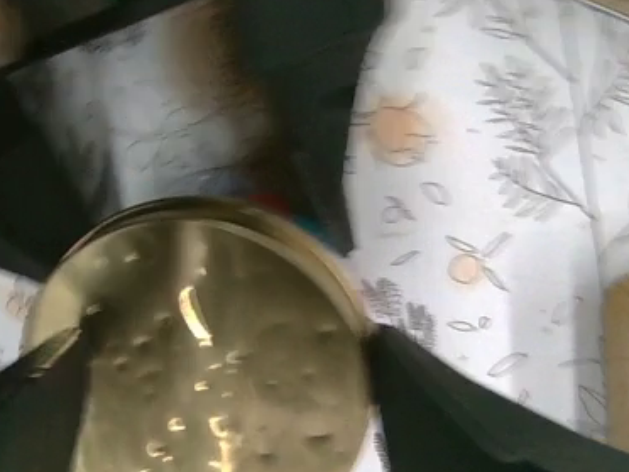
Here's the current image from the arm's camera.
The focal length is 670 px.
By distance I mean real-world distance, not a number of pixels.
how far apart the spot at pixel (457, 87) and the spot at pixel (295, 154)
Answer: Around 72 mm.
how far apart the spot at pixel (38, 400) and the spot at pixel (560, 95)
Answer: Around 161 mm.
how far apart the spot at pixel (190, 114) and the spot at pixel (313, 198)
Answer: Around 58 mm.
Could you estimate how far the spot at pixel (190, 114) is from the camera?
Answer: I'd estimate 200 mm.
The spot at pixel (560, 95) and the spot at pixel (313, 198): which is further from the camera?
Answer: Probably the spot at pixel (560, 95).
